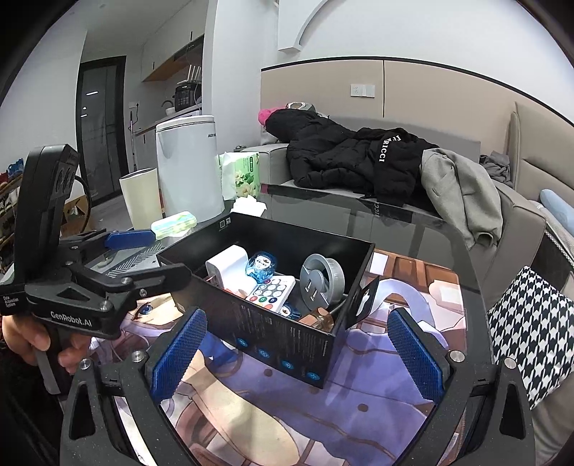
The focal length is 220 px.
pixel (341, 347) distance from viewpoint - 16.8 cm
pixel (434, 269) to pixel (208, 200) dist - 44.6 cm
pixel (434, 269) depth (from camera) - 28.4 cm
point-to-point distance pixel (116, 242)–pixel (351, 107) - 156.0 cm
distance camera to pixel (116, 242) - 16.3 cm
